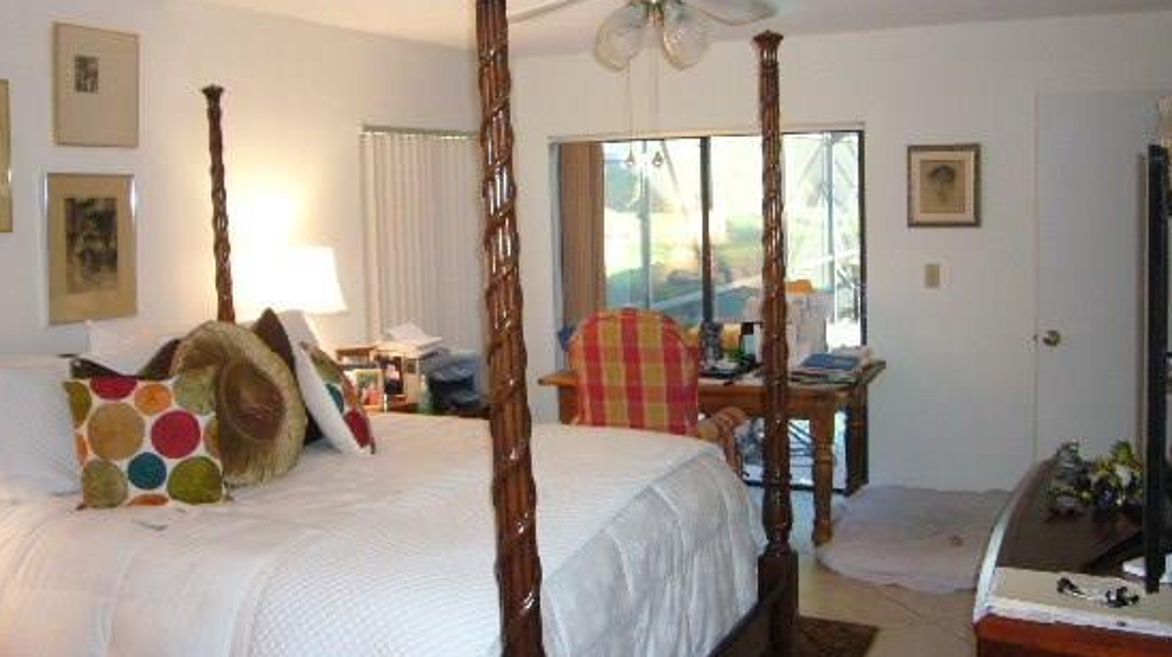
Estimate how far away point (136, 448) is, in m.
2.797
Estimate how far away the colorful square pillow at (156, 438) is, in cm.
286.0
